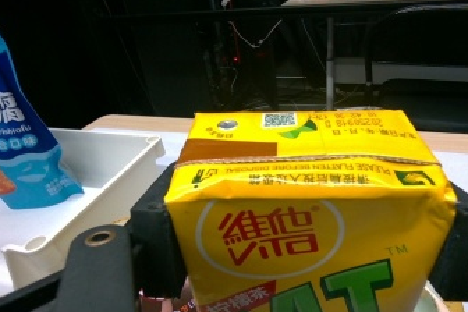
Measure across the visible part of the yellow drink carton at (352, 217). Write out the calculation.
True span ~ 6.2 cm
Opposite edges: (172, 217), (454, 217)
Span in pixels = 454 - 172 = 282 px
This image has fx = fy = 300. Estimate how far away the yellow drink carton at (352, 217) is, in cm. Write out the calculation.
Depth = focal length * true span / span in pixels = 300 * 6.2 / 282 = 6.6 cm
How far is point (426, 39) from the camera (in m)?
0.816
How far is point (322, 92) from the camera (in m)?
2.189
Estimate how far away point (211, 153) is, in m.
0.072
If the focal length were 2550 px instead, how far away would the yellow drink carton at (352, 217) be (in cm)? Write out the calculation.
Depth = focal length * true span / span in pixels = 2550 * 6.2 / 282 = 56.1 cm
